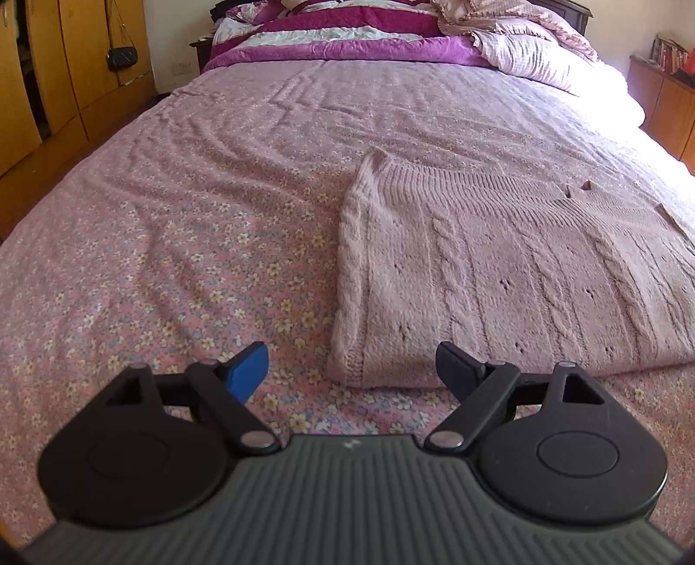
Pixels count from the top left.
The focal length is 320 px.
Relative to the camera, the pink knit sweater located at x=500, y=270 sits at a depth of 21.9 centimetres.
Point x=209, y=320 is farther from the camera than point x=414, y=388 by 2.9 centimetres.
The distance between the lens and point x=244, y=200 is 30.3 centimetres.
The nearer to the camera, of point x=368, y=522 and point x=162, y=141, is point x=368, y=522.
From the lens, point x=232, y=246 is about 25.5 centimetres away.
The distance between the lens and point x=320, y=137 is 41.9 centimetres.
